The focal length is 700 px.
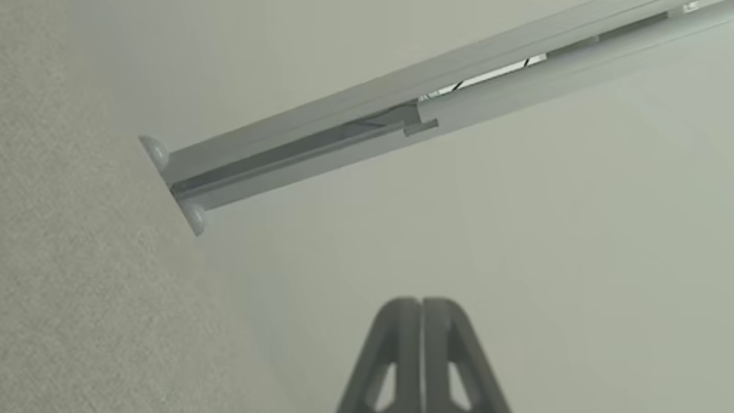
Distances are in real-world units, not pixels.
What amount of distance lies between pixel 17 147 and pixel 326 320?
21.69 inches

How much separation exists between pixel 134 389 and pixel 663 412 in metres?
0.72

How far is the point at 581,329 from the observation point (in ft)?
2.55

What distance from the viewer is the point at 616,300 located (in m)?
0.76

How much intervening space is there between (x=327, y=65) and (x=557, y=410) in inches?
19.23

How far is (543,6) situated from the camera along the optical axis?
0.63 meters

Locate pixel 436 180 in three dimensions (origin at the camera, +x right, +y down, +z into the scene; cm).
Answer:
(6.9, -2.5, 72.0)

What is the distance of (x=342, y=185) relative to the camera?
728mm

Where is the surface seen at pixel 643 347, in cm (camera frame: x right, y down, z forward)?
(31.8, 16.4, 78.0)

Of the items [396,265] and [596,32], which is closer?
[596,32]

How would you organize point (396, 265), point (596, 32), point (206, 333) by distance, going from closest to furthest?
1. point (206, 333)
2. point (596, 32)
3. point (396, 265)

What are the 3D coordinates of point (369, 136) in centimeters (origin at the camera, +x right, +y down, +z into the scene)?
(0.1, -6.8, 70.4)

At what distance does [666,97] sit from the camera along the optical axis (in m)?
0.67

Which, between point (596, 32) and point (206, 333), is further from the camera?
point (596, 32)

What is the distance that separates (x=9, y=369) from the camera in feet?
0.73

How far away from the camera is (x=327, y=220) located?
0.74 meters

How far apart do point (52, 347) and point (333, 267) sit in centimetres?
52.7

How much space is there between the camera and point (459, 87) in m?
0.68

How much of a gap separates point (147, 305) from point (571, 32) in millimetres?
480

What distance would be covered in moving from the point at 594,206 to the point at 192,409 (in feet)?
1.70

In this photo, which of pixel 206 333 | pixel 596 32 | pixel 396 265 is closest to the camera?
pixel 206 333

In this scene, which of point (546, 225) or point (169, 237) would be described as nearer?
point (169, 237)

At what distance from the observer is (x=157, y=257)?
0.34 meters
